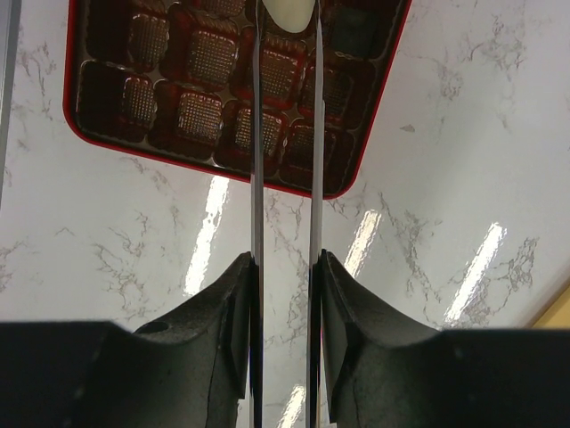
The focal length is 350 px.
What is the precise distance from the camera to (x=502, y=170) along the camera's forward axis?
0.919 feet

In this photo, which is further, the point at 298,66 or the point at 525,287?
the point at 525,287

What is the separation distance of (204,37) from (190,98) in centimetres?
4.2

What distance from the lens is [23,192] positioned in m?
0.28

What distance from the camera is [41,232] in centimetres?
28.8

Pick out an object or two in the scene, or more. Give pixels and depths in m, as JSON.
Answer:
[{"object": "table", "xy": [463, 178], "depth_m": 0.281}, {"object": "box", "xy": [134, 134], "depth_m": 0.229}]

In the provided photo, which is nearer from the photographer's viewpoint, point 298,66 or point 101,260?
point 298,66

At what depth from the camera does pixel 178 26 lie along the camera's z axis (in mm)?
217

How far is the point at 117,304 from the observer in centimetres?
30.9

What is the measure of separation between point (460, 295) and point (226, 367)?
11.45 inches

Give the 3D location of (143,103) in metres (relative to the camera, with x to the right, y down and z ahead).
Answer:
(-0.108, -0.082, 0.256)

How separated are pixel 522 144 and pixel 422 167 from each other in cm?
8.1

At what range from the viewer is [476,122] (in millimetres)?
268

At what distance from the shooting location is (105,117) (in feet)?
0.77

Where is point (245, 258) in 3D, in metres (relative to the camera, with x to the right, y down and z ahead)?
(-0.017, 0.016, 0.132)

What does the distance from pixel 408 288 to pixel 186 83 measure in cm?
24.3

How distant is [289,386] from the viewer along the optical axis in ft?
1.11

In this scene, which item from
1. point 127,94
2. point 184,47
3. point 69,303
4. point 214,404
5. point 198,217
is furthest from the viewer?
point 69,303
